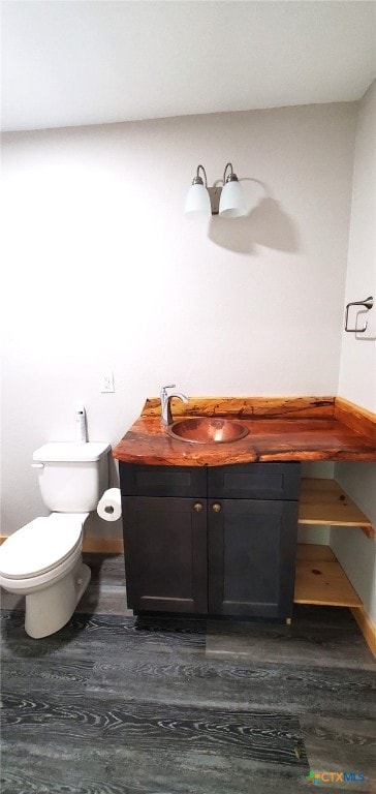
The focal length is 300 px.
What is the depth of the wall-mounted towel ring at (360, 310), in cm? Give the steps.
Opposite edges: (368, 296), (360, 335)
True size ≈ 17.2 cm
Size in pixels = sqrt((368 - 360)^2 + (335 - 296)^2) = 40 px
Distance from the camera = focal length * true size / size in pixels = 300 * 17.2 / 40 = 129.0 cm
